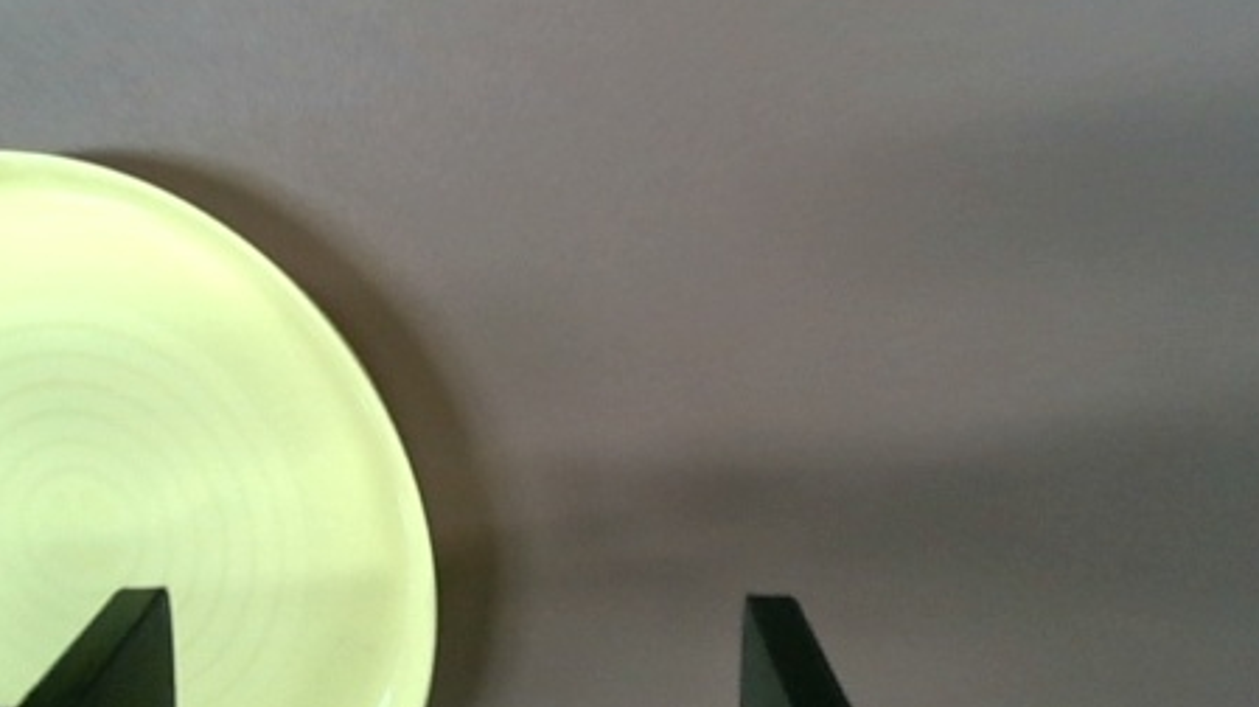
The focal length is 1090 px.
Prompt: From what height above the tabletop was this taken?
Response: around 220mm

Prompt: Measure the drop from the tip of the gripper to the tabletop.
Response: around 70mm

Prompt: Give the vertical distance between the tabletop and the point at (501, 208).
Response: around 0mm

